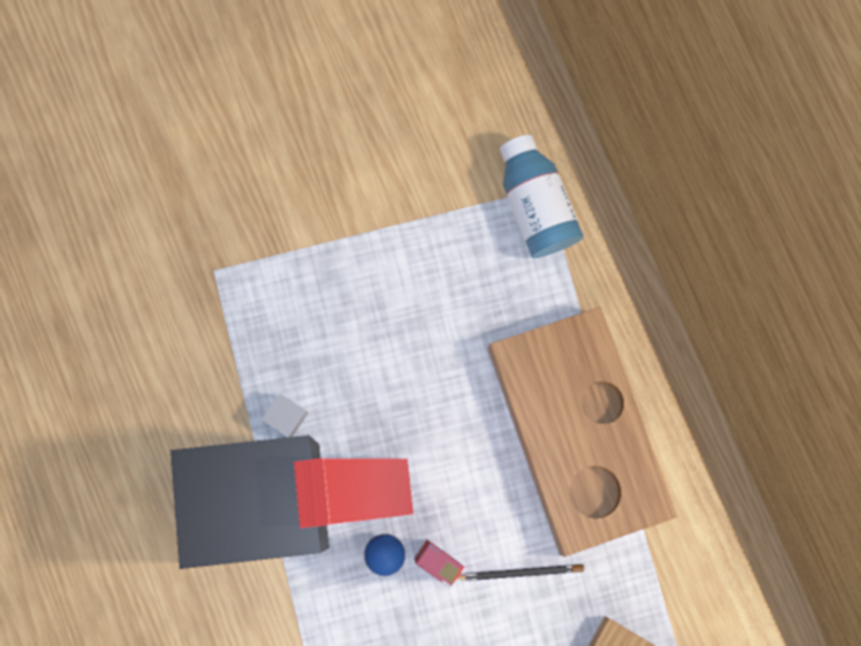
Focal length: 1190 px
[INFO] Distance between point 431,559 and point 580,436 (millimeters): 172mm
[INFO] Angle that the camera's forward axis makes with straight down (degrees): 9°
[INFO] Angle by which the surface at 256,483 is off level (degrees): 0°
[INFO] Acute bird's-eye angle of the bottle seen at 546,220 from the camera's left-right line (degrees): 69°
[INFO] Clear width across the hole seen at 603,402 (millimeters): 35mm
